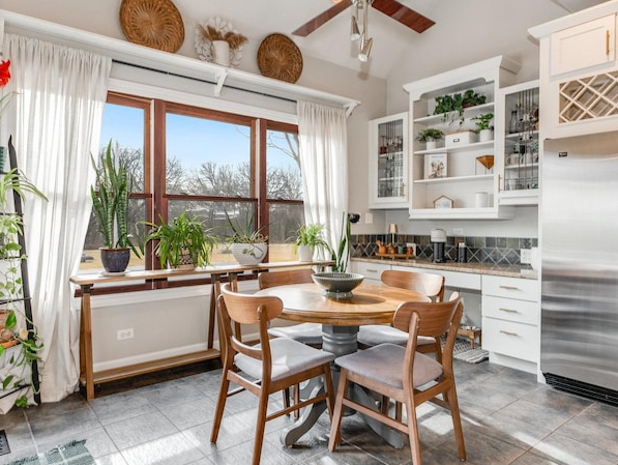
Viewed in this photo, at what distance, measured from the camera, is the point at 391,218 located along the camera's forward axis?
517 centimetres

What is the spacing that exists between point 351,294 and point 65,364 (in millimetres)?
2020

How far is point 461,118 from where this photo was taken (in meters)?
4.19

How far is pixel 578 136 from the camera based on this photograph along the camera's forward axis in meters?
2.97

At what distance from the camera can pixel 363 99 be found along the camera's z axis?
4.93 m

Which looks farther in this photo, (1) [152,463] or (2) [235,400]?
(2) [235,400]

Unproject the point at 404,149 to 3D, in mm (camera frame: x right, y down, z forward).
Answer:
(1024, -891, 4610)

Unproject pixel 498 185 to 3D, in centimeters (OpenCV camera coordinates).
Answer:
(168, -41, 382)

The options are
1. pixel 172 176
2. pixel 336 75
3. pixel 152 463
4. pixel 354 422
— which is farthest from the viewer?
pixel 336 75

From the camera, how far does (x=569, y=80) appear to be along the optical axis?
310cm

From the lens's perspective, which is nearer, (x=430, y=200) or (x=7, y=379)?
(x=7, y=379)

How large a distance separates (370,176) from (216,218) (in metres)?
1.98

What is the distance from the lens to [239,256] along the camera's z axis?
372 cm

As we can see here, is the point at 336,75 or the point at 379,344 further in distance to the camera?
the point at 336,75

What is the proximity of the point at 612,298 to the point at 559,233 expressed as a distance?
0.53 m

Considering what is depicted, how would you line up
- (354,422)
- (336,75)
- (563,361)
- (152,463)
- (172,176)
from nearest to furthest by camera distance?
(152,463) → (354,422) → (563,361) → (172,176) → (336,75)

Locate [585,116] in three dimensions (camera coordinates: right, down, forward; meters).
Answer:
(1.95, -0.82, 3.05)

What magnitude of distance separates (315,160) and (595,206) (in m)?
2.44

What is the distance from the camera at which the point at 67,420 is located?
254 cm

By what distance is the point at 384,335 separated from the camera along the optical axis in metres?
2.71

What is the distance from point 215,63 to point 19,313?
2.36 meters

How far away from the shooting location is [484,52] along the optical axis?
4249 mm

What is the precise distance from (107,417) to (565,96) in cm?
379
